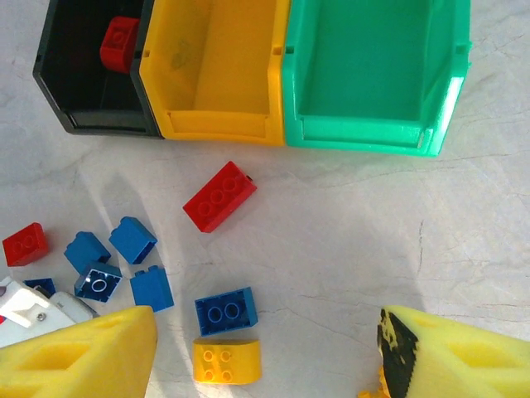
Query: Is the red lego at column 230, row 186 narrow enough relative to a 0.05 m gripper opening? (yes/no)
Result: Yes.
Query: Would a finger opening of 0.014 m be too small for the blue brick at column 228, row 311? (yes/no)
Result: Yes.
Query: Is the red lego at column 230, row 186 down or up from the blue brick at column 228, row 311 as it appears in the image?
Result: up
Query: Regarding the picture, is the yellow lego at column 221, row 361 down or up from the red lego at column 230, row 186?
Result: down
